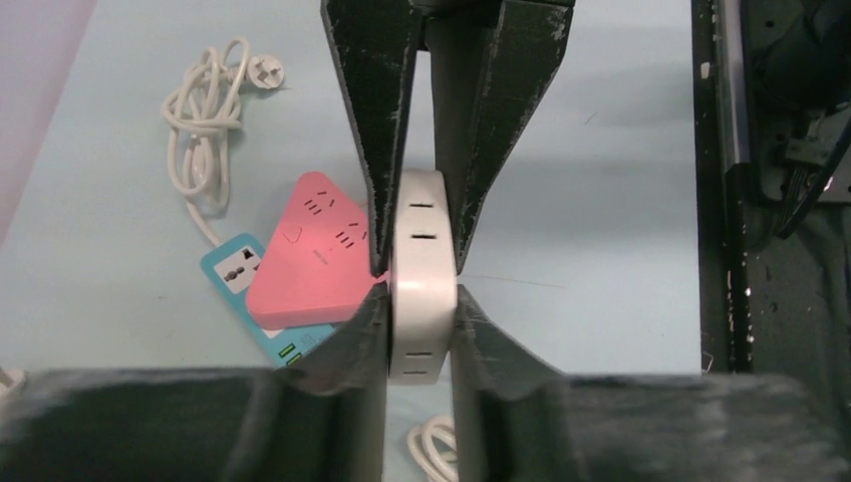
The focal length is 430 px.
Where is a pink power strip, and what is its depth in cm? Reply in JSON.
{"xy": [311, 283], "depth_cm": 32.2}
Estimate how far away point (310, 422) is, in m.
0.041
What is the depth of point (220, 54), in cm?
44.3
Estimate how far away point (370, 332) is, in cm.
9.8
